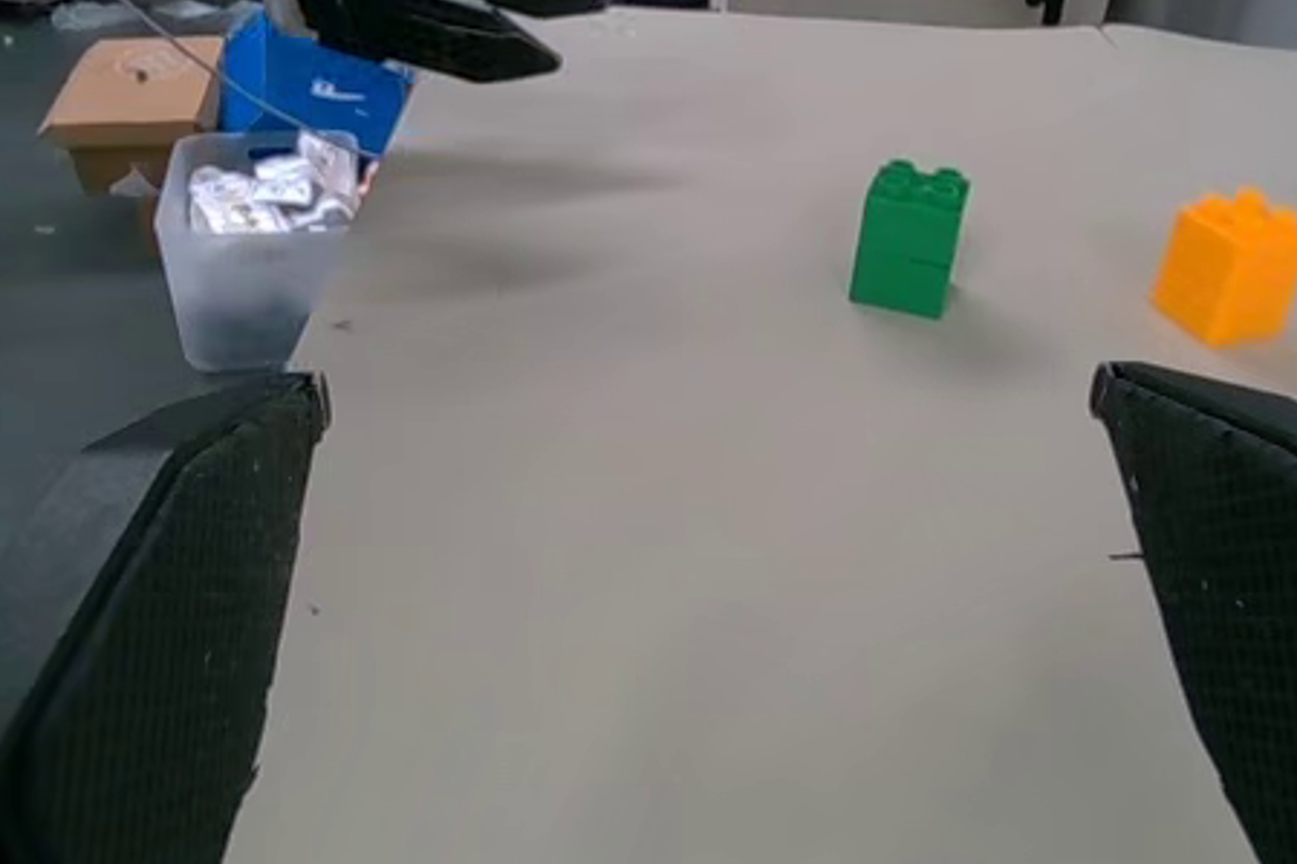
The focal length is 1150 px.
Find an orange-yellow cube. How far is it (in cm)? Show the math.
Location: (1232, 278)
Edge pixels: (1208, 341), (1258, 193)
Span in the image = √((1258 − 1208)² + (341 − 193)²) = 156 px
Actual span ≈ 5.1 cm
Depth = focal length × actual span ÷ span in the image = 1150 × 5.1 ÷ 156 = 37.6 cm
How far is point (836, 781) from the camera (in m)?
0.21
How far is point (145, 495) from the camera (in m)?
0.07
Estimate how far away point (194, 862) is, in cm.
7.3
